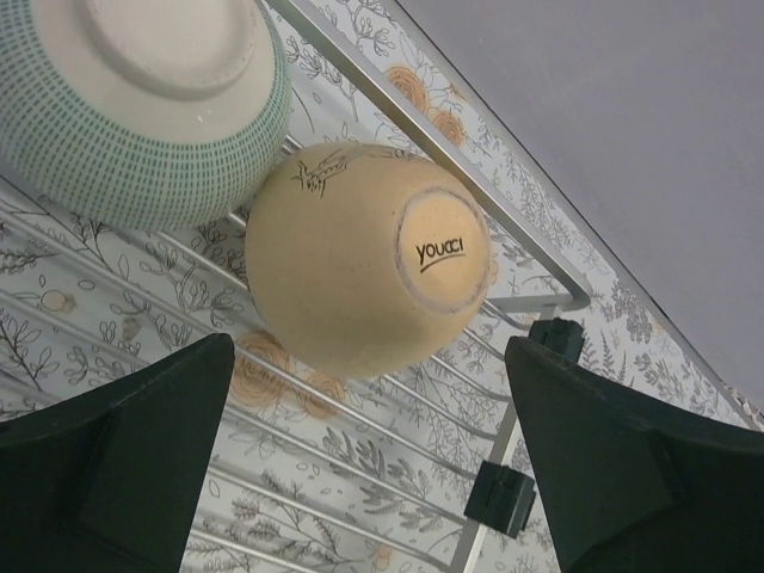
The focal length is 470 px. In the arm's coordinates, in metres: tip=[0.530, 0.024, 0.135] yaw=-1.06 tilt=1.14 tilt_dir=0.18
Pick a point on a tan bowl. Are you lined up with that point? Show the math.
Tan bowl: pixel (346, 263)
Going straight down, the gripper lands at: (295, 350)
Offset right in the image ≈ 0.000 m
Offset up in the image ≈ 0.030 m
Image right, in the arm's axes = (cos(yaw), sin(yaw)) = (cos(-1.06), sin(-1.06)) = (0.489, -0.872)
Image up, in the arm's axes = (-sin(yaw), cos(yaw)) = (0.872, 0.489)
Move = offset right · image right + offset up · image up = 0.000 · (0.489, -0.872) + 0.030 · (0.872, 0.489) = (0.026, 0.015) m
Goal = tip + move = (0.530, 0.024) + (0.026, 0.015) = (0.556, 0.039) m
Length of the move = √(0.026² + 0.015²) = 0.030 m
Lined up (within 0.02 m)? 0.030 ≥ 0.02, so no
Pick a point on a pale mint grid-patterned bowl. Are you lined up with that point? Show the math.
Pale mint grid-patterned bowl: pixel (131, 109)
Going straight down, the gripper lands at: (295, 350)
Offset right in the image ≈ -0.071 m
Offset up in the image ≈ 0.070 m
Image right, in the arm's axes = (cos(yaw), sin(yaw)) = (cos(-1.06), sin(-1.06)) = (0.489, -0.872)
Image up, in the arm's axes = (-sin(yaw), cos(yaw)) = (0.872, 0.489)
Move = offset right · image right + offset up · image up = -0.071 · (0.489, -0.872) + 0.070 · (0.872, 0.489) = (0.026, 0.096) m
Goal = tip + move = (0.530, 0.024) + (0.026, 0.096) = (0.556, 0.120) m
Length of the move = √(0.026² + 0.096²) = 0.099 m
Lined up (within 0.02 m)? 0.099 ≥ 0.02, so no
